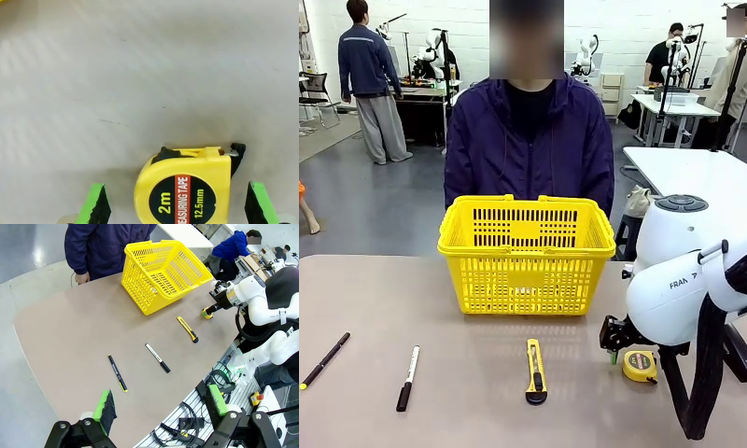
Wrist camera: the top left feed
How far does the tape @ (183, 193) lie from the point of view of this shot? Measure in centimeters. 14.1 centimeters
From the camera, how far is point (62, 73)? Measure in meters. 0.154 meters
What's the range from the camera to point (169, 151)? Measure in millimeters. 149 millimeters
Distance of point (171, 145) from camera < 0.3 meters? Yes
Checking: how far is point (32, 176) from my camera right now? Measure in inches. 6.9 inches
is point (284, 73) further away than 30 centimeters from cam No
